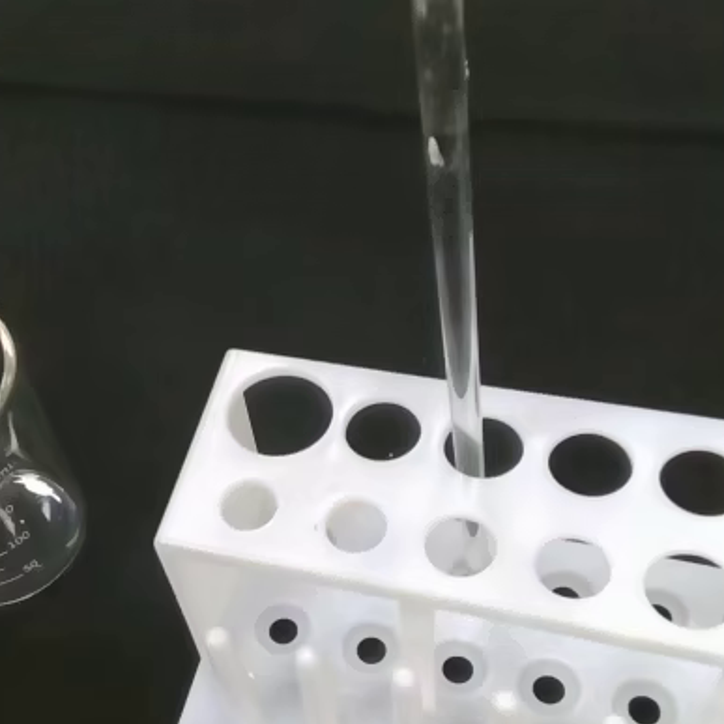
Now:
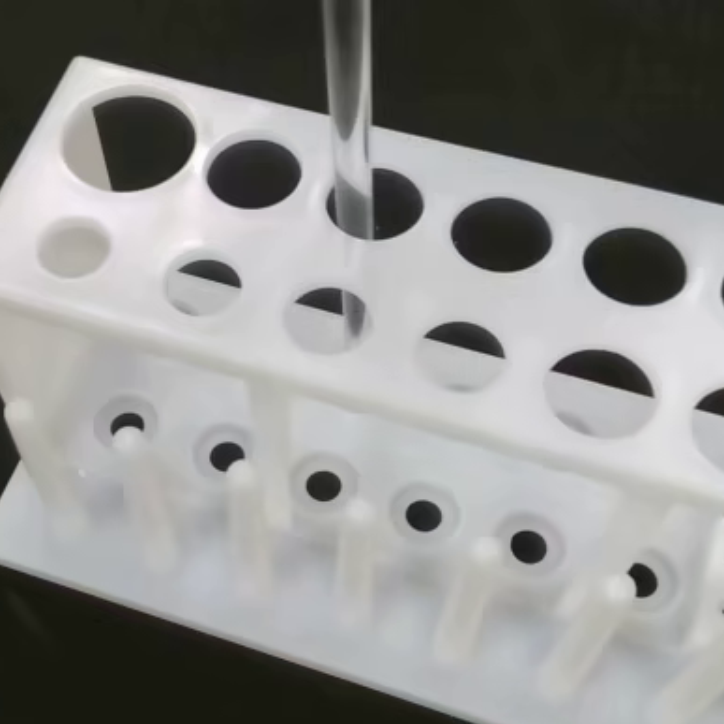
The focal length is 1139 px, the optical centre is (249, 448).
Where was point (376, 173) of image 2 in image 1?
[484, 422]
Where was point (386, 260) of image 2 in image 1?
[499, 493]
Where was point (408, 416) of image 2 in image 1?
[536, 621]
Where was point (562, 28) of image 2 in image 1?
[607, 252]
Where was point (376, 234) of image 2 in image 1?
[488, 472]
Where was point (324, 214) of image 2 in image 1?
[444, 459]
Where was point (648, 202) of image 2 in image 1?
[706, 428]
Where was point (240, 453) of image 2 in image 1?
[382, 646]
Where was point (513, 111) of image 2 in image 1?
[575, 327]
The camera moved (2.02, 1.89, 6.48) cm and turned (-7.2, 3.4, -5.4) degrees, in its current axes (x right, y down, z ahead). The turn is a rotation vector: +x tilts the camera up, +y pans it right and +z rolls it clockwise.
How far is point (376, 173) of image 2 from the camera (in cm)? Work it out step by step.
In image 1: (484, 422)
Lens distortion: small
Without the rotation = (484, 422) rotated by (7.2, -3.4, 5.4) degrees = (424, 298)
Disparity in y = 298 - 173 = 125 px
Pixels from centre = 298 - 448 = -150 px
Depth = (focal length × move down - pixels from centre × move ahead) / disparity = (1139 × 1.89 - (-150) × 6.48) / 125 = (2152.71 - (-972)) / 125 = 3124.71 / 125 = 25.0 cm
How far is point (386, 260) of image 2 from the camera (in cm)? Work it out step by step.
In image 1: (499, 493)
Lens distortion: small
Without the rotation = (499, 493) rotated by (7.2, -3.4, 5.4) degrees = (431, 370)
Disparity in y = 370 - 260 = 110 px
Pixels from centre = 370 - 448 = -78 px
Depth = (focal length × move down - pixels from centre × move ahead) / disparity = (1139 × 1.89 - (-78) × 6.48) / 110 = (2152.71 - (-505.44)) / 110 = 2658.15 / 110 = 24.2 cm
